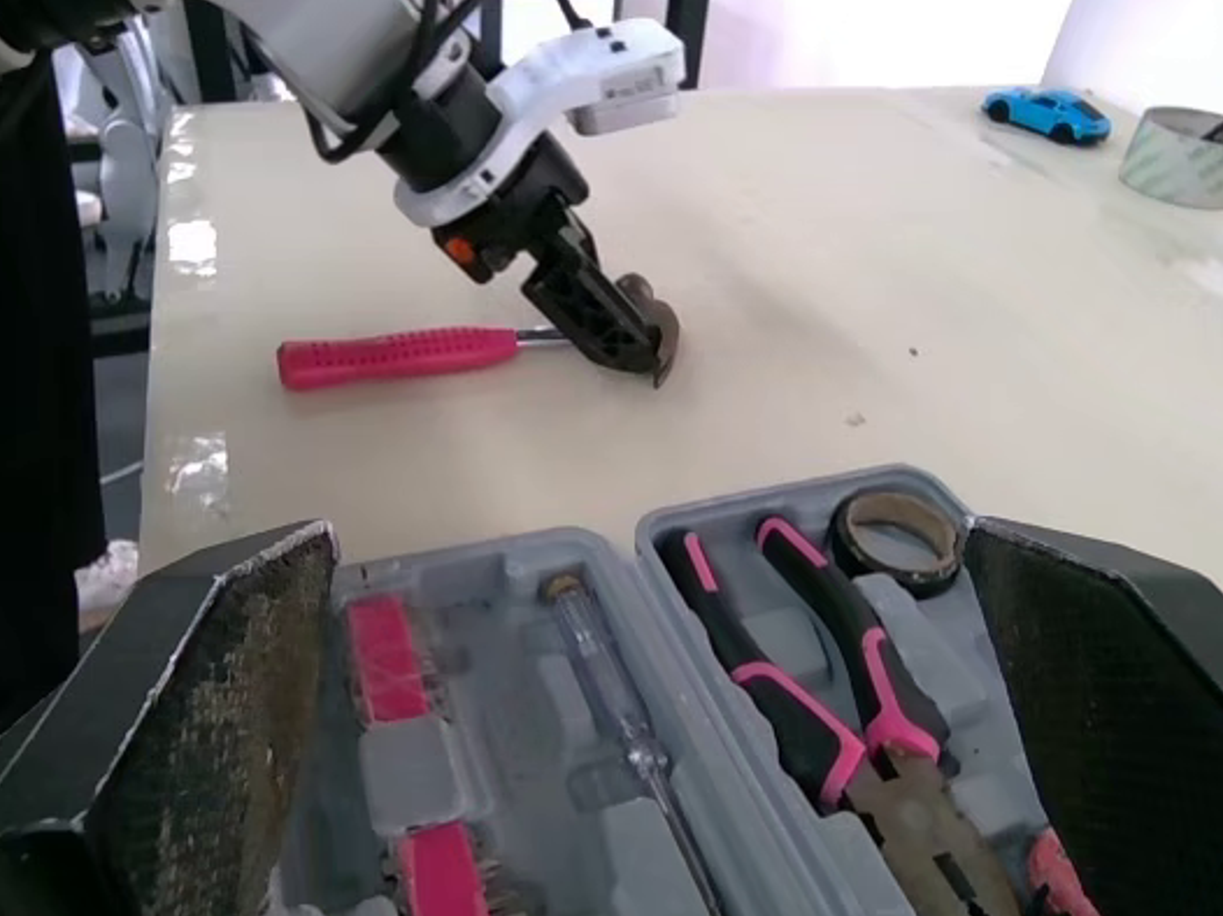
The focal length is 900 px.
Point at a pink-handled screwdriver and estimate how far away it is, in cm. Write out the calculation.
Location: (315, 366)
Edges: (280, 368), (563, 341)
Span in pixels = sqrt((563 - 280)^2 + (368 - 341)^2) = 284 px
Real span: about 12.4 cm
Depth = focal length * real span / span in pixels = 900 * 12.4 / 284 = 39.3 cm
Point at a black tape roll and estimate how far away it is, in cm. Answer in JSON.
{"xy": [868, 507], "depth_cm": 31.1}
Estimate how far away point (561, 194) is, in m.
0.35
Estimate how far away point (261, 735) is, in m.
0.08
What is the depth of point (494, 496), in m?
0.33
